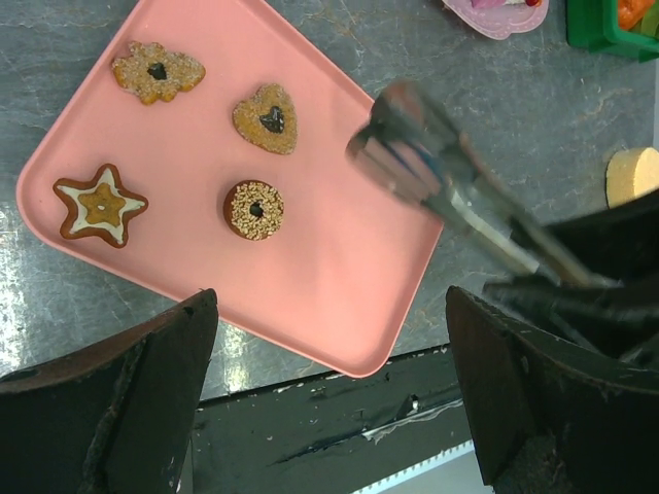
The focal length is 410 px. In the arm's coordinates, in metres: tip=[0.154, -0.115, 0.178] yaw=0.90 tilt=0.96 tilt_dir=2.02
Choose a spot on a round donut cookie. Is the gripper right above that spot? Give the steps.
Round donut cookie: pixel (252, 208)
Where the gripper would land: (210, 268)
Gap right in the picture ~ 0.026 m
Gap up in the picture ~ 0.044 m
Picture right, in the arm's axes = (cos(yaw), sin(yaw)) = (cos(0.90), sin(0.90)) = (0.622, 0.783)
Picture up, in the arm's axes = (-sin(yaw), cos(yaw)) = (-0.783, 0.622)
Move = gap right * picture right + gap up * picture up = 0.026 * (0.622, 0.783) + 0.044 * (-0.783, 0.622) = (-0.018, 0.048) m
Goal = tip + move = (0.154, -0.115) + (-0.018, 0.048) = (0.136, -0.067) m
Distance to move = sqrt((-0.018)**2 + 0.048**2) = 0.051 m
Lined up (within 0.02 m)? 0.051 >= 0.02, so no
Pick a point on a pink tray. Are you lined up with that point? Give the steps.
Pink tray: pixel (325, 288)
Where the gripper would land: (210, 268)
Gap right in the picture ~ 0.098 m
Gap up in the picture ~ -0.022 m
Picture right, in the arm's axes = (cos(yaw), sin(yaw)) = (cos(0.90), sin(0.90)) = (0.622, 0.783)
Picture up, in the arm's axes = (-sin(yaw), cos(yaw)) = (-0.783, 0.622)
Move = gap right * picture right + gap up * picture up = 0.098 * (0.622, 0.783) + (-0.022) * (-0.783, 0.622) = (0.078, 0.063) m
Goal = tip + move = (0.154, -0.115) + (0.078, 0.063) = (0.232, -0.052) m
Distance to move = sqrt(0.078**2 + 0.063**2) = 0.100 m
Lined up (within 0.02 m)? 0.100 >= 0.02, so no
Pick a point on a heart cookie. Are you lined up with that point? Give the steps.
Heart cookie: pixel (264, 117)
Where the gripper would land: (210, 268)
Gap right in the picture ~ 0.037 m
Gap up in the picture ~ 0.111 m
Picture right, in the arm's axes = (cos(yaw), sin(yaw)) = (cos(0.90), sin(0.90)) = (0.622, 0.783)
Picture up, in the arm's axes = (-sin(yaw), cos(yaw)) = (-0.783, 0.622)
Move = gap right * picture right + gap up * picture up = 0.037 * (0.622, 0.783) + 0.111 * (-0.783, 0.622) = (-0.064, 0.098) m
Goal = tip + move = (0.154, -0.115) + (-0.064, 0.098) = (0.090, -0.017) m
Distance to move = sqrt((-0.064)**2 + 0.098**2) = 0.117 m
Lined up (within 0.02 m)? 0.117 >= 0.02, so no
